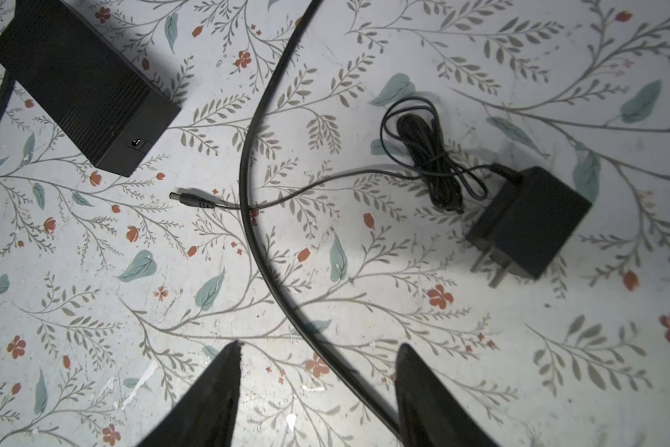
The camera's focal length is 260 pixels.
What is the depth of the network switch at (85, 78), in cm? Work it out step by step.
Physical size ≈ 6.6 cm
Edge pixels: (50, 116), (112, 49)
Apparent size = √((112 − 50)² + (116 − 49)²) = 91 px
Depth = focal length × physical size / apparent size = 260 × 6.6 / 91 = 18.9 cm
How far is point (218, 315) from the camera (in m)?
0.188
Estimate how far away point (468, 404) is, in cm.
16.0
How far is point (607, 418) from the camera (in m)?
0.149
